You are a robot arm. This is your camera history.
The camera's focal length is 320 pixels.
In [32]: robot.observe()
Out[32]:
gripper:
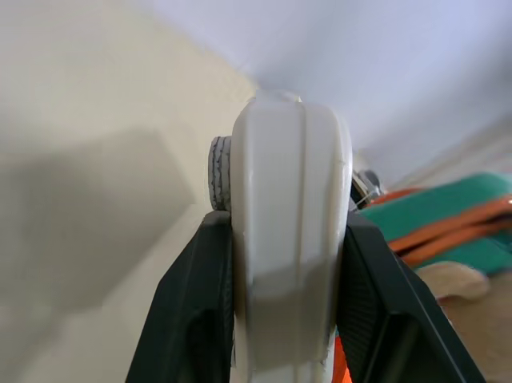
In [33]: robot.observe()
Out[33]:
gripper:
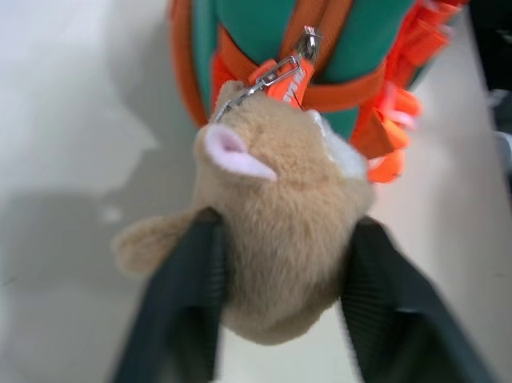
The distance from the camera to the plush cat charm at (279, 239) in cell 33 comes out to 7.5 centimetres.
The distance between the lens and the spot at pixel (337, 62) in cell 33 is 12.5 centimetres.
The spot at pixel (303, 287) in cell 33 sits 7.8 centimetres from the camera.
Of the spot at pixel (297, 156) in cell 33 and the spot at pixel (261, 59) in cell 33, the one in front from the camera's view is the spot at pixel (297, 156) in cell 33.
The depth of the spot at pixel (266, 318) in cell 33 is 8.3 centimetres.
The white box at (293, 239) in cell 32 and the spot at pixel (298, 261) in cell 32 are 0.5 centimetres apart.
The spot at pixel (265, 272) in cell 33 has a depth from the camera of 7.8 centimetres.
